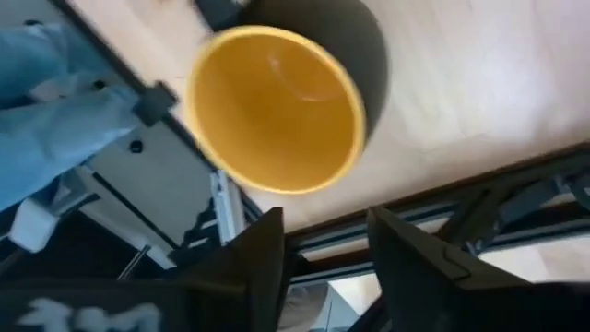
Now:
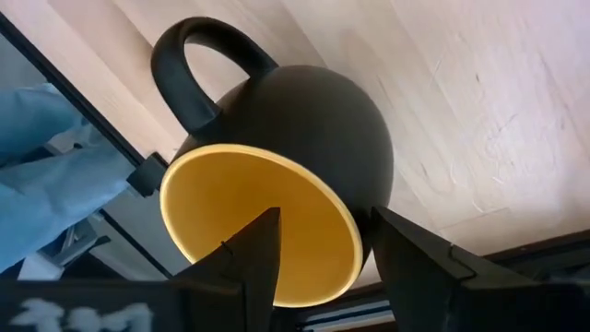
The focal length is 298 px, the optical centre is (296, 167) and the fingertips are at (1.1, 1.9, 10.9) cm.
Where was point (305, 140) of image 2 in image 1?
[324, 27]
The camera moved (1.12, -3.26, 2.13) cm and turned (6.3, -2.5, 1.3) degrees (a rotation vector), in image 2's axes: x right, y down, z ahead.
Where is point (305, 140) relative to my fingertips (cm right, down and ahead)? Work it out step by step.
Same point in image 1: (324, 27)
Lens distortion: small
With the camera's turn undone = (324, 27) rotated by (-6.3, 2.5, -1.3) degrees = (333, 64)
Shift in y = 64 − 140 = -76 px
Pixels from centre = 64 − 167 = -103 px
Depth = (focal length × move down − pixels from centre × move ahead) / shift = (298 × (-3.26) − (-103) × 2.13) / (-76) = (-971.48 − (-219.39)) / (-76) = -752.09 / (-76) = 9.9 cm
Right of the camera = (x − centre x) × depth / focal length = (305 − 296) × 9.9 / 298 = 0.3 cm
Down from the camera = (y − centre y) × depth / focal length = (140 − 167) × 9.9 / 298 = -0.9 cm
Offset = (right, down, depth) − fingertips = (0.3, -0.9, 9.9) − (1.1, 1.9, 10.9) = (-0.8, -2.8, -1.0) cm
Between the fingers? no
